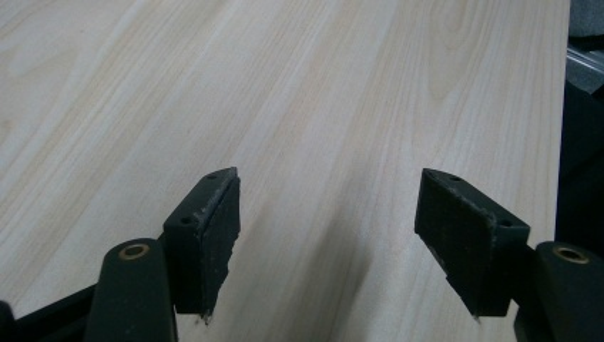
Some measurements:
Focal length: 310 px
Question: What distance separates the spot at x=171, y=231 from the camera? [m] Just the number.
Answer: 0.065

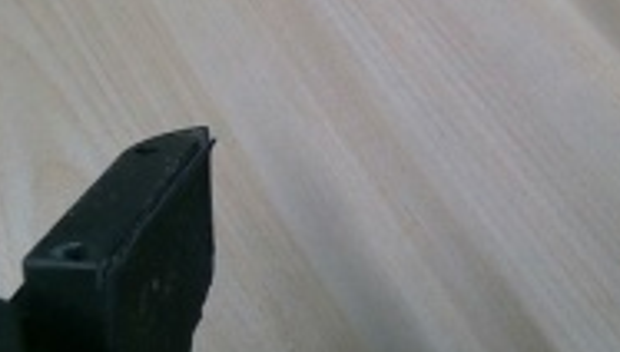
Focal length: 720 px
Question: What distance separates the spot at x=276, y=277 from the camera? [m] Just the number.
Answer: 0.142

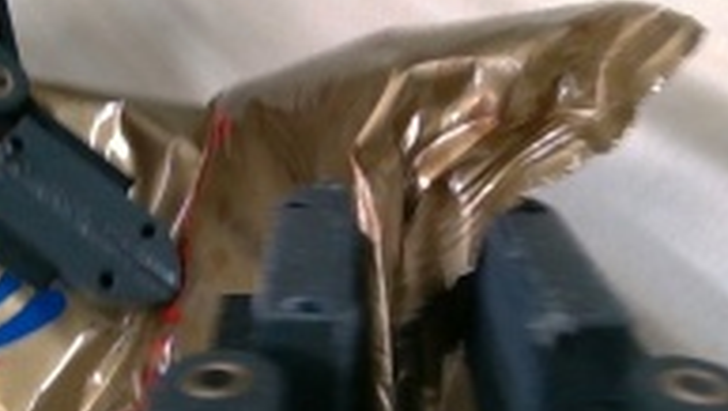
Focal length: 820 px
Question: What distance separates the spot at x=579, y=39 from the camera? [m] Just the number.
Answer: 0.091

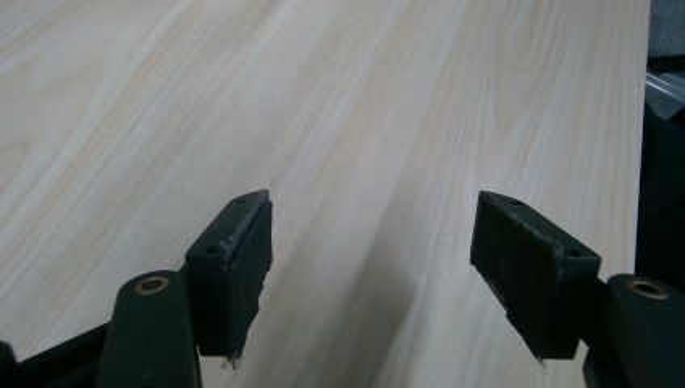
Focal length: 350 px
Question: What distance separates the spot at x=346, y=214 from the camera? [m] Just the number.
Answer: 0.137

